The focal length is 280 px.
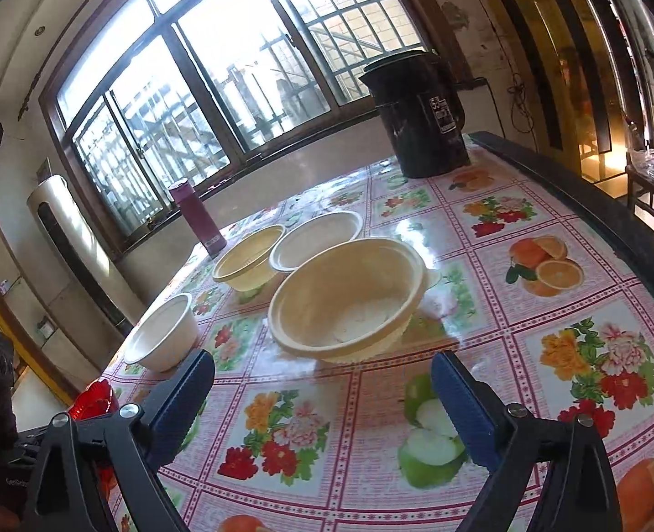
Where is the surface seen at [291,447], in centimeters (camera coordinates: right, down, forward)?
(-2.6, 13.7, 18.0)

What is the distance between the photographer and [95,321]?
167.2cm

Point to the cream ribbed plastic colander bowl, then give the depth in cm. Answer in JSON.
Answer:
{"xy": [346, 298], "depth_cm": 30.2}

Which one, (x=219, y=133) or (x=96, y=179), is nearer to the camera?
(x=219, y=133)

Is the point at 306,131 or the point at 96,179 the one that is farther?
the point at 96,179

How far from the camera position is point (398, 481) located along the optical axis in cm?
12.8

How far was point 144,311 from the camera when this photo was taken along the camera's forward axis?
1.850 metres

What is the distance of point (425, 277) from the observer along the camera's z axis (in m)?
0.211

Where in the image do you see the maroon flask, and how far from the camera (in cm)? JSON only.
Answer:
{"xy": [198, 216], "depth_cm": 69.1}

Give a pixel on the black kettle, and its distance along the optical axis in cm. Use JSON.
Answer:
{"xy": [421, 116], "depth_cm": 43.7}

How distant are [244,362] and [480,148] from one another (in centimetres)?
60.5

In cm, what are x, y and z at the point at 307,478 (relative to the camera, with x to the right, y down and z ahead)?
(-1.2, 14.5, 15.2)

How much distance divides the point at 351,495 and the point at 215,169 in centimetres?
177.1

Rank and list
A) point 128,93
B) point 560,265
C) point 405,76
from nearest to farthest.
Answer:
point 560,265 → point 405,76 → point 128,93

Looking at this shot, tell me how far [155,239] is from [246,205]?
2.573 ft

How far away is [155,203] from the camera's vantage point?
66.99 inches

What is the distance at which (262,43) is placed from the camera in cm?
116.5

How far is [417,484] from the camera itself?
4.74 inches

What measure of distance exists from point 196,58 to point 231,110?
1.435ft

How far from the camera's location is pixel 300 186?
4.713ft
